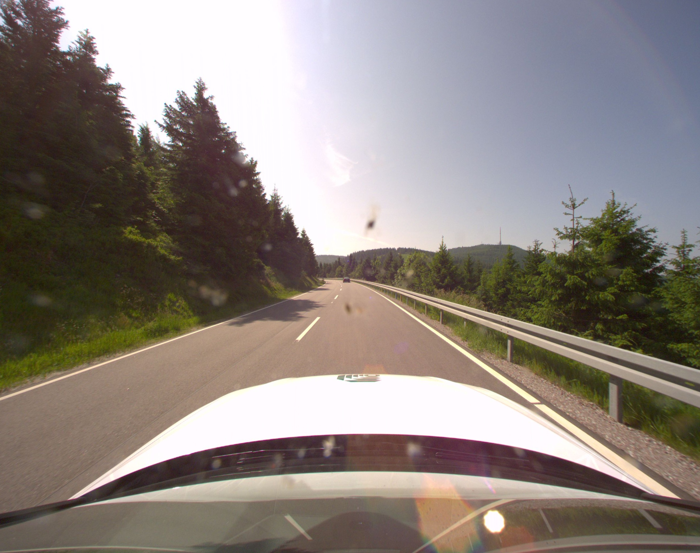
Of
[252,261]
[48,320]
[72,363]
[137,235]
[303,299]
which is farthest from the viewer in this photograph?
[252,261]

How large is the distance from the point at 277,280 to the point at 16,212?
22.5 meters

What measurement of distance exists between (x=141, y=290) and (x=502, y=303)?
1296 inches

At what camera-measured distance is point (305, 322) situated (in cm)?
904

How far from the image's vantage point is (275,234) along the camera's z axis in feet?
129

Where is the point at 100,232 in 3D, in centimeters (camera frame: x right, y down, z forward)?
(-1040, -170, 1071)

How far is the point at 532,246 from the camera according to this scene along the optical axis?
23575 mm

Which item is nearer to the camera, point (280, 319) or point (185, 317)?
point (280, 319)

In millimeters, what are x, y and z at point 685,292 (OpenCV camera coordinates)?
(10563, 550, 8363)

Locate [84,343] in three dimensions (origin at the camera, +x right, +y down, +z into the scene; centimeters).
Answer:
(-619, 155, 601)

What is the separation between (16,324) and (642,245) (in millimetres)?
24023

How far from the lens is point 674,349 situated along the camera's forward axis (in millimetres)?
8114

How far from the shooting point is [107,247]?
1029cm

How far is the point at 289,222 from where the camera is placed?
129ft

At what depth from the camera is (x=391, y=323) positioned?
8.63 m

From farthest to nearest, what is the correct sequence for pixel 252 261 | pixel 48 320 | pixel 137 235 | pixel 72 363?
1. pixel 252 261
2. pixel 137 235
3. pixel 48 320
4. pixel 72 363

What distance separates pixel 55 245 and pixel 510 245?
44.2 metres

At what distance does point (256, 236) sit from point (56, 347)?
15342 mm

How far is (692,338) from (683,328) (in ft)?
1.14

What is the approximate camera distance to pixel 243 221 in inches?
760

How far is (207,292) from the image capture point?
579 inches

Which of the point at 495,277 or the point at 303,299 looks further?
the point at 495,277

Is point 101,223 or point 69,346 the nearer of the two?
point 69,346
